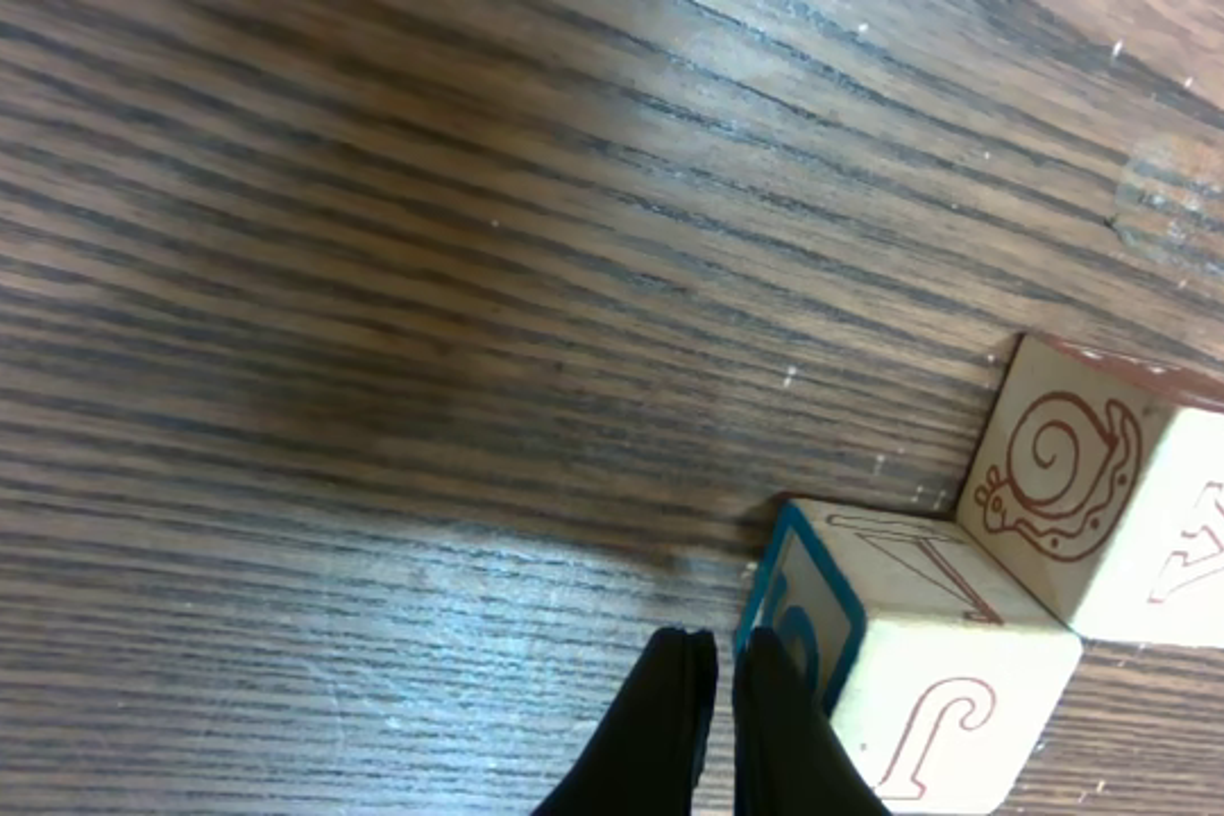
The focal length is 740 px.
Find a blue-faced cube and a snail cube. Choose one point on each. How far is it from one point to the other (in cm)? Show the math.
Blue-faced cube: at (907, 667), depth ≈ 8.2 cm
Snail cube: at (1111, 511), depth ≈ 8.6 cm
Difference across the image ≈ 3.0 cm
Depth difference = 8.6 - 8.2 = 0.4 cm
Distance = sqrt(difference across the image^2 + depth difference^2) = sqrt(3.0^2 + 0.4^2) = 3.0 cm
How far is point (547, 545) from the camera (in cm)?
10.3
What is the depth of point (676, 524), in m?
0.11
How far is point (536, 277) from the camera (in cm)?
8.9
